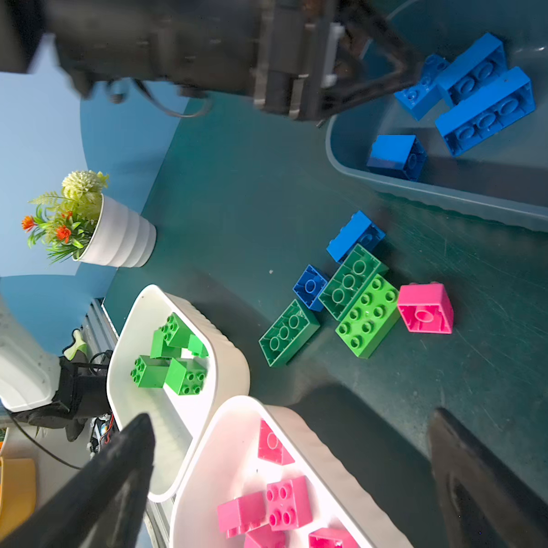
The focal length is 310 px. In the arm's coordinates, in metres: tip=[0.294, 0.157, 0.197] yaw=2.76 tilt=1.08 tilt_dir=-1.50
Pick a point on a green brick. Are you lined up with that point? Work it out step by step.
Green brick: at (368, 322)
Where the gripper would land if lowered vertically: (442, 414)
Offset right in the picture ≈ -0.038 m
Offset up in the picture ≈ 0.066 m
Picture right, in the arm's axes = (cos(yaw), sin(yaw)) = (cos(2.76), sin(2.76)) = (-0.928, 0.372)
Picture up, in the arm's axes = (-sin(yaw), cos(yaw)) = (-0.372, -0.928)
Move = offset right × picture right + offset up × picture up = -0.038 × (-0.928, 0.372) + 0.066 × (-0.372, -0.928) = (0.011, -0.075) m
Goal = tip + move = (0.294, 0.157) + (0.011, -0.075) = (0.305, 0.082) m
Length of the move = √(0.011² + (-0.075)²) = 0.076 m
Lined up (within 0.02 m)? 0.076 ≥ 0.02, so no
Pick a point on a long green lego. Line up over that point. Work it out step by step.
Long green lego: at (341, 293)
Where the gripper would land if lowered vertically: (442, 414)
Offset right in the picture ≈ -0.066 m
Offset up in the picture ≈ 0.097 m
Picture right, in the arm's axes = (cos(yaw), sin(yaw)) = (cos(2.76), sin(2.76)) = (-0.928, 0.372)
Picture up, in the arm's axes = (-sin(yaw), cos(yaw)) = (-0.372, -0.928)
Move = offset right × picture right + offset up × picture up = -0.066 × (-0.928, 0.372) + 0.097 × (-0.372, -0.928) = (0.025, -0.115) m
Goal = tip + move = (0.294, 0.157) + (0.025, -0.115) = (0.319, 0.042) m
Length of the move = √(0.025² + (-0.115)²) = 0.118 m
Already lined up (within 0.02 m)? 0.118 ≥ 0.02, so no
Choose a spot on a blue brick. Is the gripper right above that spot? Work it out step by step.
Blue brick: at (502, 101)
Where the gripper would land if lowered vertically: (442, 414)
Offset right in the picture ≈ 0.096 m
Offset up in the picture ≈ 0.204 m
Picture right, in the arm's axes = (cos(yaw), sin(yaw)) = (cos(2.76), sin(2.76)) = (-0.928, 0.372)
Picture up, in the arm's axes = (-sin(yaw), cos(yaw)) = (-0.372, -0.928)
Move = offset right × picture right + offset up × picture up = 0.096 × (-0.928, 0.372) + 0.204 × (-0.372, -0.928) = (-0.165, -0.154) m
Goal = tip + move = (0.294, 0.157) + (-0.165, -0.154) = (0.129, 0.003) m
Length of the move = √((-0.165)² + (-0.154)²) = 0.226 m
Lined up (within 0.02 m)? 0.226 ≥ 0.02, so no
